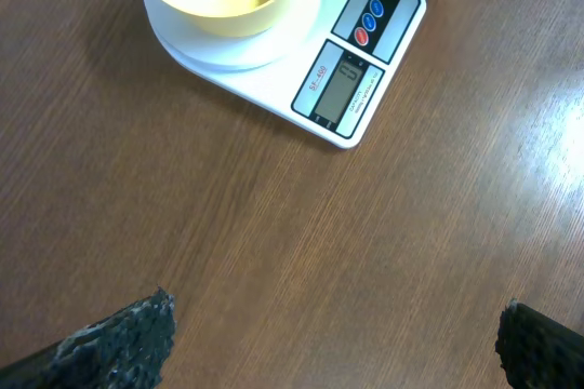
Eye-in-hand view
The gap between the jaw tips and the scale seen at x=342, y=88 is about 23 centimeters.
